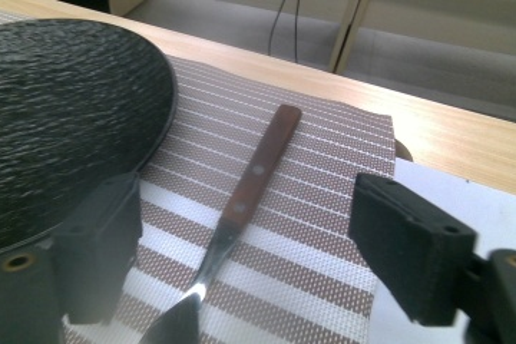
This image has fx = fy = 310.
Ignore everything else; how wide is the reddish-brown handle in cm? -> 1.4 centimetres
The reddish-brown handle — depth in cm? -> 15.8 centimetres
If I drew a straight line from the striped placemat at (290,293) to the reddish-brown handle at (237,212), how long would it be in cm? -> 4.5 centimetres
